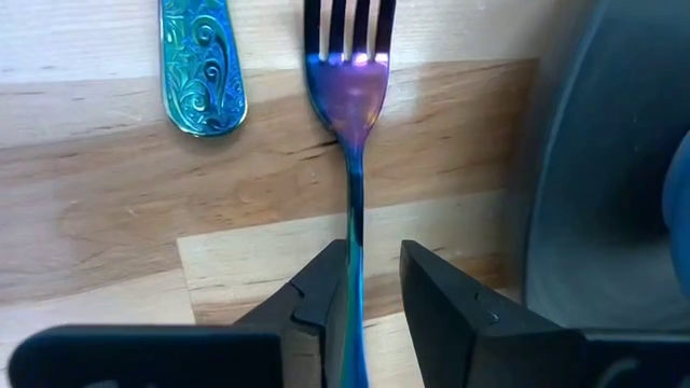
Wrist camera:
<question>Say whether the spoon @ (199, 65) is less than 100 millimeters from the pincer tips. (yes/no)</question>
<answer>yes</answer>
